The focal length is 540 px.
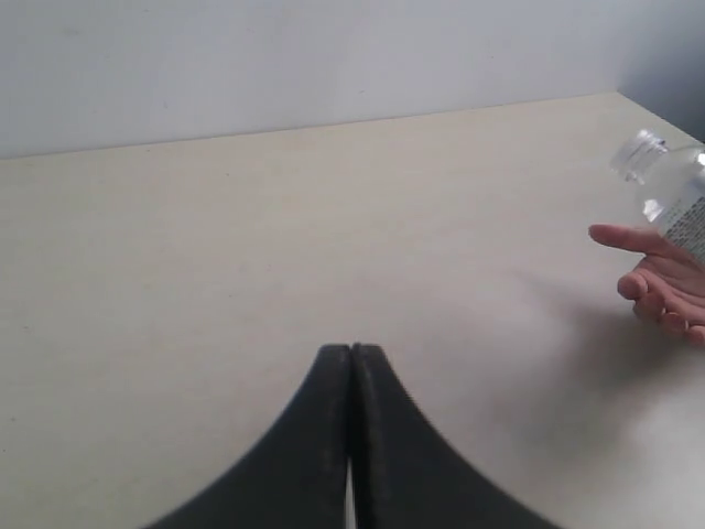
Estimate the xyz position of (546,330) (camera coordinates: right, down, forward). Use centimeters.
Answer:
(17.6, 8.1, 48.9)

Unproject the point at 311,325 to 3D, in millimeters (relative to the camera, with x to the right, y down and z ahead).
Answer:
(-33, 71, 449)

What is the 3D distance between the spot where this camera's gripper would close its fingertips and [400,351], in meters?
0.33

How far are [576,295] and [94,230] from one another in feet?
1.50

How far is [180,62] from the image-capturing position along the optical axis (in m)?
0.57

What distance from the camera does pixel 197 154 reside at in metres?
0.62

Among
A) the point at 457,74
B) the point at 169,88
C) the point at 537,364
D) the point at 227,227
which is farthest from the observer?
the point at 457,74

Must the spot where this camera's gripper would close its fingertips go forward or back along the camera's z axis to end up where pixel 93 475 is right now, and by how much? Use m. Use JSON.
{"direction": "forward", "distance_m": 0.213}

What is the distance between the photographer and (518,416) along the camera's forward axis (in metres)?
0.41

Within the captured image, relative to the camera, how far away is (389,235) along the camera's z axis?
21.99 inches

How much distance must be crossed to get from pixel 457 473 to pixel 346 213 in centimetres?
50.9

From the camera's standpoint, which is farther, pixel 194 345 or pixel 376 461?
pixel 194 345

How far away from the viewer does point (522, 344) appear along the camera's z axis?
18.52 inches

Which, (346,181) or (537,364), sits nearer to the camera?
(537,364)

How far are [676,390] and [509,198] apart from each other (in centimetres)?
27.1

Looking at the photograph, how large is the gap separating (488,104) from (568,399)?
52.6 cm

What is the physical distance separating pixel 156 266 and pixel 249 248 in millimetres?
83

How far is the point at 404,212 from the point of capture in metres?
0.59

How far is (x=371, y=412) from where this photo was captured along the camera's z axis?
0.09 metres

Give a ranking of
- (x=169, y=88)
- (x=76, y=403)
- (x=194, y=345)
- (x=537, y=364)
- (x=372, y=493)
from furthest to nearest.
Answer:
(x=169, y=88), (x=537, y=364), (x=194, y=345), (x=76, y=403), (x=372, y=493)

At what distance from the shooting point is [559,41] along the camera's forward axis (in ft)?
2.68

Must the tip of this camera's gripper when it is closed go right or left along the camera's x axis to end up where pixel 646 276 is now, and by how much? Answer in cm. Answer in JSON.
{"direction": "right", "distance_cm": 22.1}

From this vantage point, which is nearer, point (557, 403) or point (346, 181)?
point (557, 403)

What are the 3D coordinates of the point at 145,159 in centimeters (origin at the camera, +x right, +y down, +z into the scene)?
(-22.3, -8.8, 59.3)

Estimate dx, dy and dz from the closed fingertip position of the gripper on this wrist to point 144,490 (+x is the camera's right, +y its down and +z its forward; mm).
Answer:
(-126, 120, 211)

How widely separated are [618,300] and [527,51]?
426 mm

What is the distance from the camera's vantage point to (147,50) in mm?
551
